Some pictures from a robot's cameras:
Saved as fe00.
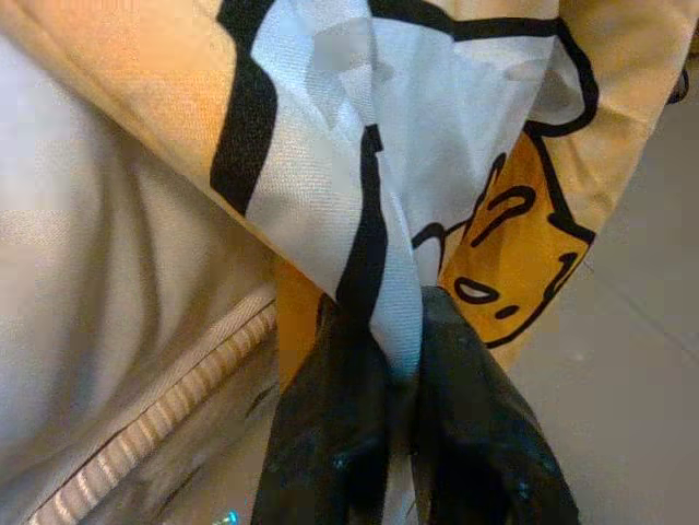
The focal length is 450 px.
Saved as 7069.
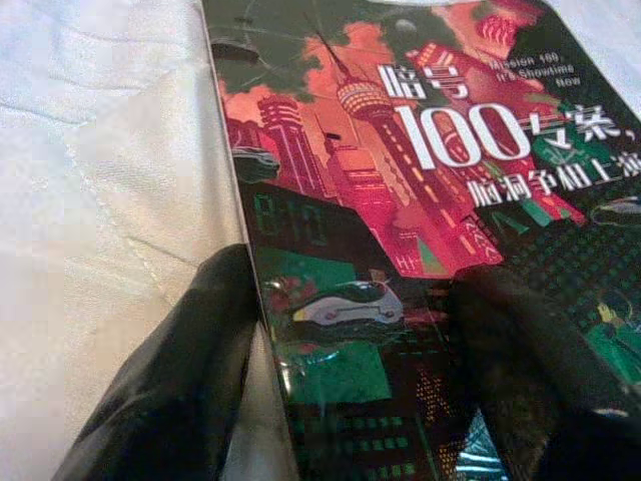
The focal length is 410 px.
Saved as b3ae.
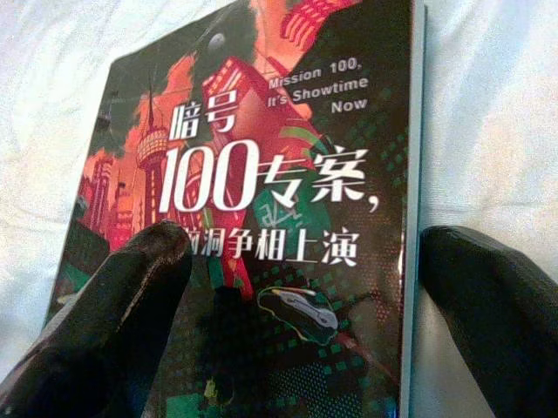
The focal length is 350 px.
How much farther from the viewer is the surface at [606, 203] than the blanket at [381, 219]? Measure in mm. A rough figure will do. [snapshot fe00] 123
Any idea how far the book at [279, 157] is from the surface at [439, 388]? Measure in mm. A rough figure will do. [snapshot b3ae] 76
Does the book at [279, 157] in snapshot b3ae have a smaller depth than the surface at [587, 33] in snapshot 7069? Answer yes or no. Yes
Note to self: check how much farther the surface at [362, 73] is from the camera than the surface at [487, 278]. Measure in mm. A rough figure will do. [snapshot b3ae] 27
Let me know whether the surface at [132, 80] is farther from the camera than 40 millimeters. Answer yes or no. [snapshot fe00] Yes
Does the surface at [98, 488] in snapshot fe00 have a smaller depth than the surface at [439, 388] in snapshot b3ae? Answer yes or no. No
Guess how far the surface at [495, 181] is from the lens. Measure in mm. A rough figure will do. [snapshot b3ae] 96
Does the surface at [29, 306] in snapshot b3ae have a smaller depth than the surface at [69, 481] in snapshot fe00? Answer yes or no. No
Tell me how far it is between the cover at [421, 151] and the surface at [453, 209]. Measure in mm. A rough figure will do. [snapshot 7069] 21
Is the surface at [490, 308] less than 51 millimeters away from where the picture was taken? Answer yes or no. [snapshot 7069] No
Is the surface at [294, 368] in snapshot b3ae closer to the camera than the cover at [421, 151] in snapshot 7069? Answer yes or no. Yes
